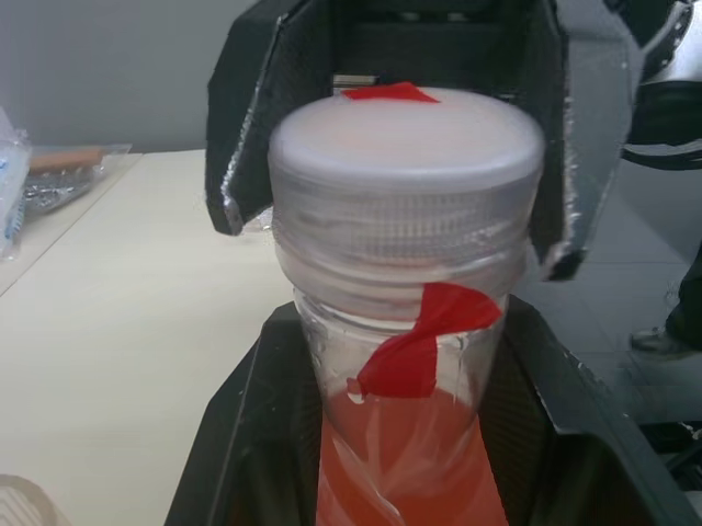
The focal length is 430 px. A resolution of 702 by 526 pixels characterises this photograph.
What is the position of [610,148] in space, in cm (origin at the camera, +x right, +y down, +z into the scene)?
(3.3, -1.5, 5.5)

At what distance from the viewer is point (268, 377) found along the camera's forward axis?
6.2 cm

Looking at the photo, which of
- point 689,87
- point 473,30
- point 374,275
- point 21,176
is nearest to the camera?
point 374,275

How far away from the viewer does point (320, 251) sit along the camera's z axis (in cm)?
5.6

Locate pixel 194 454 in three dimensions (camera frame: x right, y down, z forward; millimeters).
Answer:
(-21, 26, 58)

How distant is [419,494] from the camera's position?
7.6 centimetres

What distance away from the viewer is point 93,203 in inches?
19.70

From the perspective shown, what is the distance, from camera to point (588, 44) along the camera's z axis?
62 mm

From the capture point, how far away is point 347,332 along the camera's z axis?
6.1cm

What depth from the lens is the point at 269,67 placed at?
0.209ft

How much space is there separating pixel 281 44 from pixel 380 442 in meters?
0.07

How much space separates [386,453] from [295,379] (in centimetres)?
2.2

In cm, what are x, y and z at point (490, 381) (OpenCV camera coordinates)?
(2.3, 1.9, 7.0)

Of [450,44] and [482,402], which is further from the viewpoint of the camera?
[450,44]

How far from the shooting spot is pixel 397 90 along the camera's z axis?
6.6cm

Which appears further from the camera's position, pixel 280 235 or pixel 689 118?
pixel 689 118

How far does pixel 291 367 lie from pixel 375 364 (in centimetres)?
1.2

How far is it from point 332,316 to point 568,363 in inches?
1.38

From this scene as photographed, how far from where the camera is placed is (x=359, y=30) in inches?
3.80

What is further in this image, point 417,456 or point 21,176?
point 21,176

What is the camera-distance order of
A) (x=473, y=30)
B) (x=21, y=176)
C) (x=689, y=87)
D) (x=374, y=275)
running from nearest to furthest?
1. (x=374, y=275)
2. (x=473, y=30)
3. (x=689, y=87)
4. (x=21, y=176)

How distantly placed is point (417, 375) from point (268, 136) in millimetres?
40
